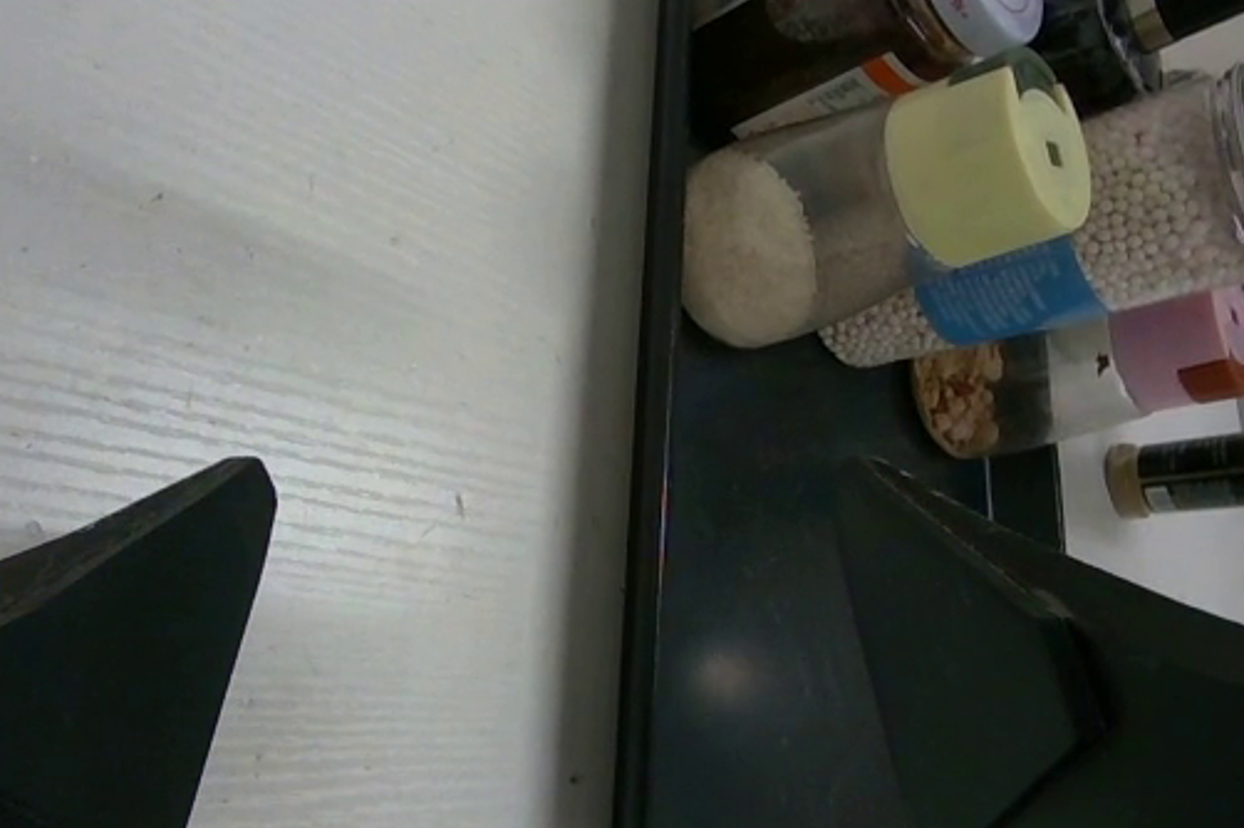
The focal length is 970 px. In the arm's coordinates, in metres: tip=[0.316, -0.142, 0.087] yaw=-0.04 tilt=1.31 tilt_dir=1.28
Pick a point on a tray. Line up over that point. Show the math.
Tray: at (759, 819)
Spot straight below the gripper: (310, 537)
Gap right in the picture: about 0.146 m
Gap up in the picture: about -0.065 m
Picture right, in the arm's axes = (cos(yaw), sin(yaw)) = (cos(-0.04), sin(-0.04)) = (0.999, -0.040)
Picture up, in the arm's axes = (-sin(yaw), cos(yaw)) = (0.040, 0.999)
Move = gap right * picture right + gap up * picture up = 0.146 * (0.999, -0.040) + (-0.065) * (0.040, 0.999) = (0.143, -0.071) m
Goal = tip + move = (0.316, -0.142) + (0.143, -0.071) = (0.459, -0.213) m
Distance to move = sqrt(0.143^2 + (-0.071)^2) = 0.160 m
Lined up before the move (within 0.02 m)? 0.160 >= 0.02, so no
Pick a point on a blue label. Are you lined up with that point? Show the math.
Blue label: at (1029, 291)
Spot straight below the gripper: (310, 537)
Gap right in the picture: about 0.184 m
Gap up in the picture: about 0.083 m
Picture right, in the arm's axes = (cos(yaw), sin(yaw)) = (cos(-0.04), sin(-0.04)) = (0.999, -0.040)
Picture up, in the arm's axes = (-sin(yaw), cos(yaw)) = (0.040, 0.999)
Move = gap right * picture right + gap up * picture up = 0.184 * (0.999, -0.040) + 0.083 * (0.040, 0.999) = (0.187, 0.076) m
Goal = tip + move = (0.316, -0.142) + (0.187, 0.076) = (0.503, -0.066) m
Distance to move = sqrt(0.187^2 + 0.076^2) = 0.202 m
Lined up (within 0.02 m)? 0.202 >= 0.02, so no
